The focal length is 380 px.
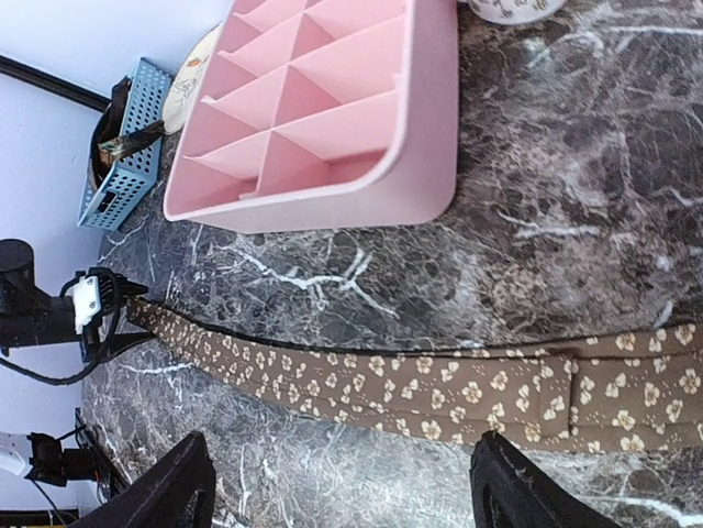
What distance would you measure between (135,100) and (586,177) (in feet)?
2.177

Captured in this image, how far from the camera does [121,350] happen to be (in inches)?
15.19

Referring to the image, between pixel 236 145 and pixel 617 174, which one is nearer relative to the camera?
pixel 617 174

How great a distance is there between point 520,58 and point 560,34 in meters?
0.036

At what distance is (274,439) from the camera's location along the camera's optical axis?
0.913ft

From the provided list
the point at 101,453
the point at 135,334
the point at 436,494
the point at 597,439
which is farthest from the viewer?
the point at 101,453

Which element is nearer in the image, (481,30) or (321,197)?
(321,197)

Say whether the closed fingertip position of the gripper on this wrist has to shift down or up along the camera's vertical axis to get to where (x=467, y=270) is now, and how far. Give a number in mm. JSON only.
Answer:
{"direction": "up", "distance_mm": 49}

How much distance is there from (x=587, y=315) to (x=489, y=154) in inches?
4.42

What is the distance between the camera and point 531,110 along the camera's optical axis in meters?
0.200

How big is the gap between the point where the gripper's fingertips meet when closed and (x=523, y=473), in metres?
0.048

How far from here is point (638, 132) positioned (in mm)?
155

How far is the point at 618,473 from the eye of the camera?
131 millimetres

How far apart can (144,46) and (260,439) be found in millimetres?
688

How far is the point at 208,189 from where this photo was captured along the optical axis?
329 millimetres

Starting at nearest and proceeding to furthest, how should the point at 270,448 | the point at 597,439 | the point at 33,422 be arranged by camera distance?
the point at 597,439 < the point at 270,448 < the point at 33,422

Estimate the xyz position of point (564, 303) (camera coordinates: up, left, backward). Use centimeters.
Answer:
(-2.0, -11.6, -17.2)

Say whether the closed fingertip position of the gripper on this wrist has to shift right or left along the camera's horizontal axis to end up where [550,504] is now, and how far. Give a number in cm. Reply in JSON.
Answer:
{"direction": "right", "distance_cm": 4.1}

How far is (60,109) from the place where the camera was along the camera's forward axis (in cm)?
66.6

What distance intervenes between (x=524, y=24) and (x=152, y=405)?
1.827 feet

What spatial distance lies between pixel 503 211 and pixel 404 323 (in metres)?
0.091

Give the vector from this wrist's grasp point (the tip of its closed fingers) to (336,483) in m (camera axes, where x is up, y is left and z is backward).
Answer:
(-0.101, 0.003, -0.140)

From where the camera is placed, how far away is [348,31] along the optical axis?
10.71 inches

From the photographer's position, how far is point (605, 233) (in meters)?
0.163

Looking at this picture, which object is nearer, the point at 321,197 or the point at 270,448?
the point at 321,197

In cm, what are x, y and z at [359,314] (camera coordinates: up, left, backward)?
(-3.3, -1.3, -25.3)

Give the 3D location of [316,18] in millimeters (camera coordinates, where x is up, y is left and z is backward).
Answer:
(205, 20, -267)
